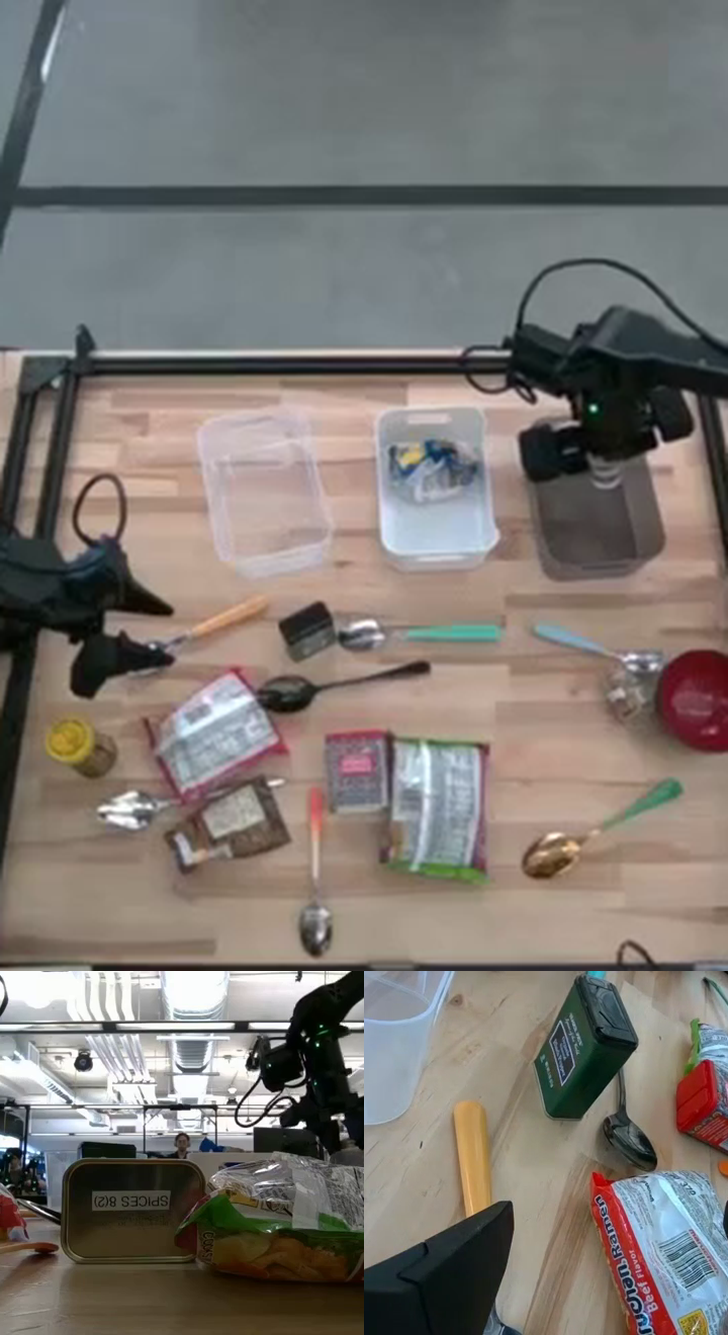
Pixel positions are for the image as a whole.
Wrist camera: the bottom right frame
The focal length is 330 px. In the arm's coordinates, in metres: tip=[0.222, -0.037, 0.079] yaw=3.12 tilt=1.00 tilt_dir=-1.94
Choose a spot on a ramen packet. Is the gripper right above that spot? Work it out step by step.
Ramen packet: at (668, 1249)
Going straight down, the gripper lands at: (526, 1274)
Offset right in the picture ≈ 0.070 m
Offset up in the picture ≈ 0.013 m
Picture right, in the arm's axes = (cos(yaw), sin(yaw)) = (cos(3.12), sin(3.12)) = (-1.000, 0.022)
Picture up, in the arm's axes = (-sin(yaw), cos(yaw)) = (-0.022, -1.000)
Move = offset right · picture right + offset up · picture up = 0.070 · (-1.000, 0.022) + 0.013 · (-0.022, -1.000) = (-0.070, -0.011) m
New position = tip + move = (0.222, -0.037) + (-0.070, -0.011) = (0.152, -0.048) m
Length of the move = √((-0.070)² + (-0.011)²) = 0.071 m
Lined up (within 0.02 m)? 0.071 ≥ 0.02, so no
